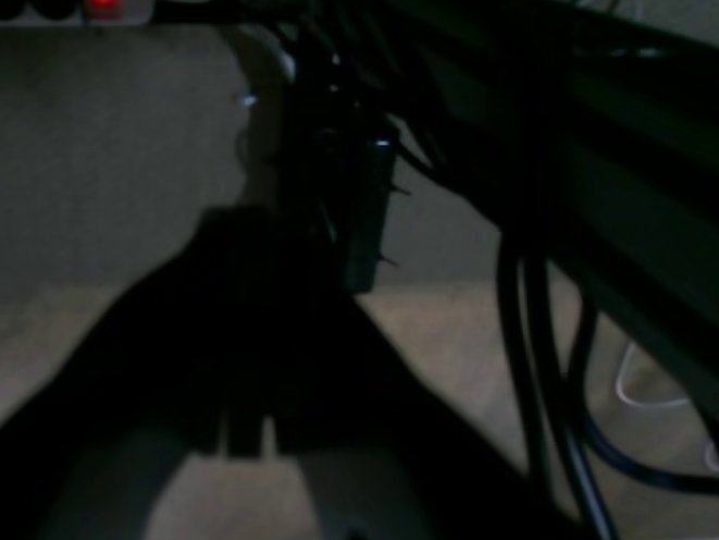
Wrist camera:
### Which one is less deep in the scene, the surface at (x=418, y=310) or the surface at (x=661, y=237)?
the surface at (x=661, y=237)

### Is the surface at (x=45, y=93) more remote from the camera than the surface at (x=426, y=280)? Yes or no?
no

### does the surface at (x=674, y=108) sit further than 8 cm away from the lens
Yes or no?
yes

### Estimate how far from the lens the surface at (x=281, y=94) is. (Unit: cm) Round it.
60 cm

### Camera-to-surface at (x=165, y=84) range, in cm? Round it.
57 cm

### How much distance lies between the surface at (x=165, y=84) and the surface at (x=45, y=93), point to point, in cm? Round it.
12 cm

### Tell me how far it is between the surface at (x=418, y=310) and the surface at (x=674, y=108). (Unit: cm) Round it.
69 cm

